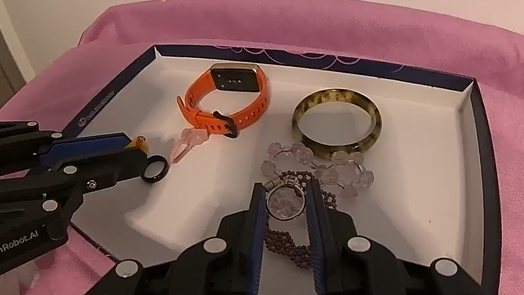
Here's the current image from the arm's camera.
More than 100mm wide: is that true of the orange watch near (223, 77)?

No.

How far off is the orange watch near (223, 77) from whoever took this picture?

Looking through the camera, the orange watch near (223, 77) is about 232mm away.

